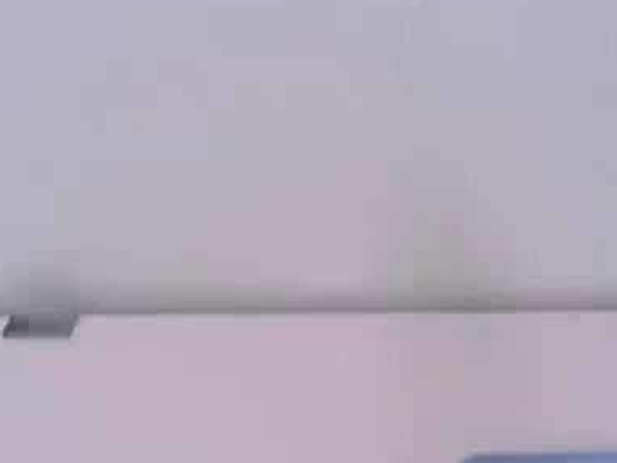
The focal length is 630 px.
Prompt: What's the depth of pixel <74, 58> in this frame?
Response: 48.4cm.

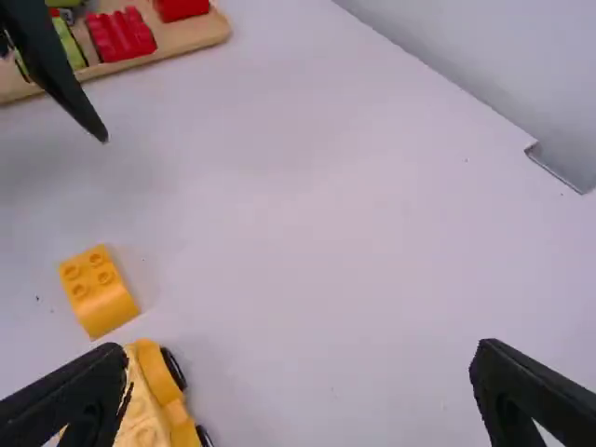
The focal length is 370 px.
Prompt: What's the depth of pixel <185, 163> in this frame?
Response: 32.3cm.

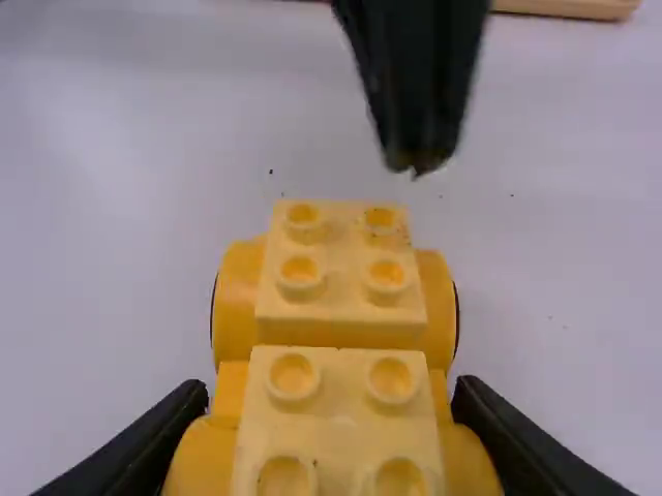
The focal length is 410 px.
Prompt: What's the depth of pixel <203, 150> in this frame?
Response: 17.8cm.

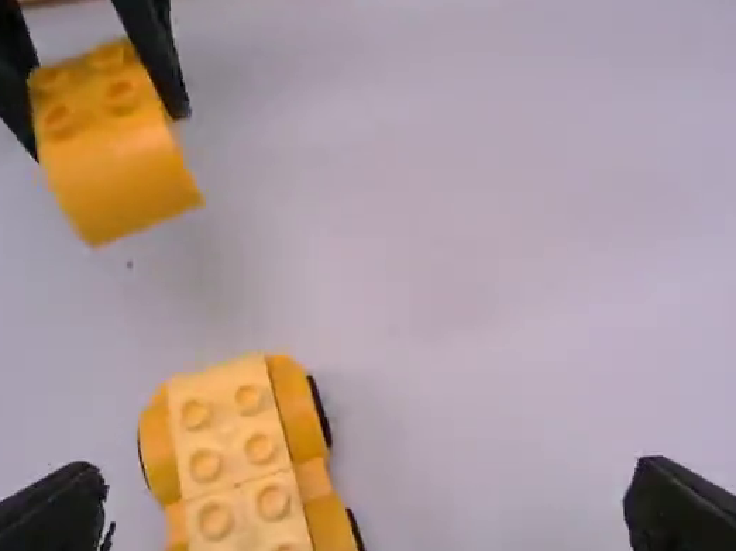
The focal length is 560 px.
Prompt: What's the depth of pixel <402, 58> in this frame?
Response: 33.8cm.

